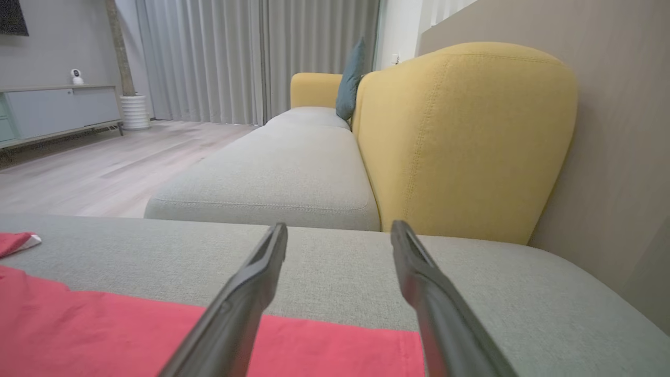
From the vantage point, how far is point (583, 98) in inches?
18.18

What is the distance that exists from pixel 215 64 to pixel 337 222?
3694mm

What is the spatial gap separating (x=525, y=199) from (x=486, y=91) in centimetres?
22.6

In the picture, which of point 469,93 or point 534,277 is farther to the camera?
point 469,93

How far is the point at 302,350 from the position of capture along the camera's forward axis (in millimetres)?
203

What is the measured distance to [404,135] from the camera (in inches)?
19.96

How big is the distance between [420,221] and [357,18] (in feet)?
11.56

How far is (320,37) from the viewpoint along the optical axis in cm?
321.9

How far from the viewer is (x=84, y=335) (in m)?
0.19

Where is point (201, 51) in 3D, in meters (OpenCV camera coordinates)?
(-1.722, -2.038, 3.257)

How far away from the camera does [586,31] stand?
0.46 meters

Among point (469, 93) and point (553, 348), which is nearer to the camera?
point (553, 348)

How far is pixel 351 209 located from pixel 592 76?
517 mm

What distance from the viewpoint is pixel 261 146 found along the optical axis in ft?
2.96

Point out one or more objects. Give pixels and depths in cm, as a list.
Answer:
- red cloth (105, 335): 19.3 cm

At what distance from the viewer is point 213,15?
122.05 inches

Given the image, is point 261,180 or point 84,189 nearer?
point 261,180

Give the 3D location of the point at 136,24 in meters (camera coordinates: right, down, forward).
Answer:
(-2.451, -2.283, 3.053)
